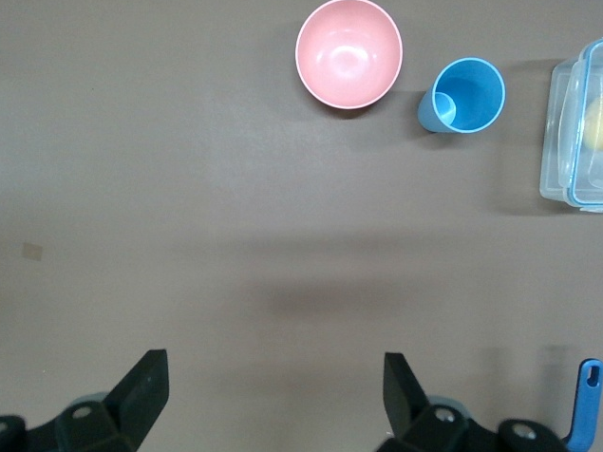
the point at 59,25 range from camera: 51.5 cm
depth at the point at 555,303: 55.3 cm
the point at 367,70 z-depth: 49.8 cm
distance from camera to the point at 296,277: 55.5 cm
